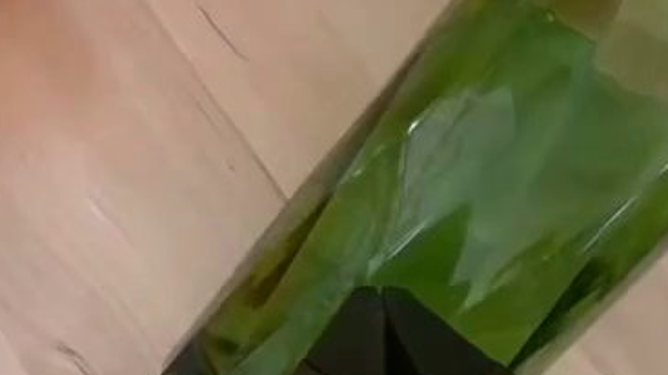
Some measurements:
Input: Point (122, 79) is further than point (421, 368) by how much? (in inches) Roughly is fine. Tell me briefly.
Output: Roughly 5 inches.
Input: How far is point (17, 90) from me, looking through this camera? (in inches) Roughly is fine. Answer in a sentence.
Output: It's 7 inches away.
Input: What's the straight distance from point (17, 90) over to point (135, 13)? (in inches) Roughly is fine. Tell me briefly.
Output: Roughly 2 inches.
